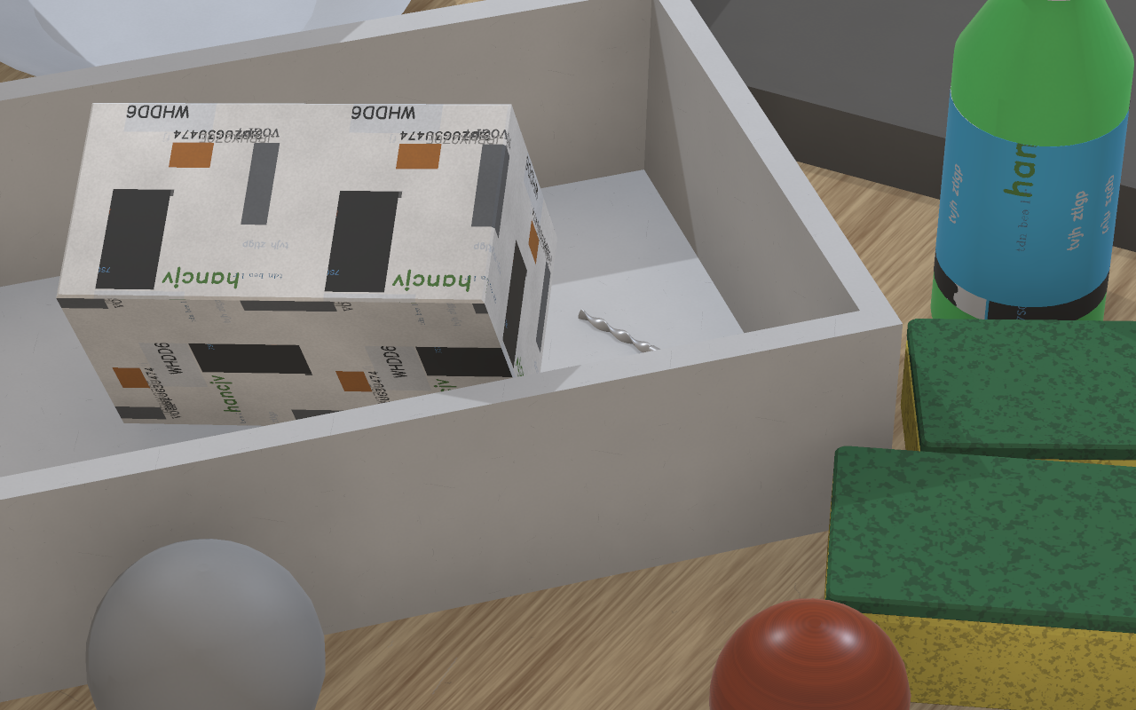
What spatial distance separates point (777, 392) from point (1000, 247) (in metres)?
0.119

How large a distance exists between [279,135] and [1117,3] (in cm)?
39.1

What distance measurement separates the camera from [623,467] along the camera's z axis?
4.470 feet

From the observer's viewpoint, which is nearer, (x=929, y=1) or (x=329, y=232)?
(x=329, y=232)

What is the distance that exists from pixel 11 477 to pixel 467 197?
0.517ft

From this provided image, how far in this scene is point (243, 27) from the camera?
5.274 ft

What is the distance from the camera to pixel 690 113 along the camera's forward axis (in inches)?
58.65

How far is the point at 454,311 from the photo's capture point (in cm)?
133.5

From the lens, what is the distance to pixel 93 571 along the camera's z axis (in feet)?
4.324

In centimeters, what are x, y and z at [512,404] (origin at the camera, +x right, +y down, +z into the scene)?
(-1.6, 1.4, 133.3)

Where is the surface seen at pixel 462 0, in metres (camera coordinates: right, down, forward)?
(-0.037, -0.125, 1.631)

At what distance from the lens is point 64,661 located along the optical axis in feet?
4.379

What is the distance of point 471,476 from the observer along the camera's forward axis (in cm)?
134.4

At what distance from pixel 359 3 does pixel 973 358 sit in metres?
0.298

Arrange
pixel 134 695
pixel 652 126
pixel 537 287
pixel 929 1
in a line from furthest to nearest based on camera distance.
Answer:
pixel 929 1, pixel 652 126, pixel 537 287, pixel 134 695

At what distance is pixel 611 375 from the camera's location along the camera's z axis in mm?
1342

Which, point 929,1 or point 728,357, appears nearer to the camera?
point 728,357
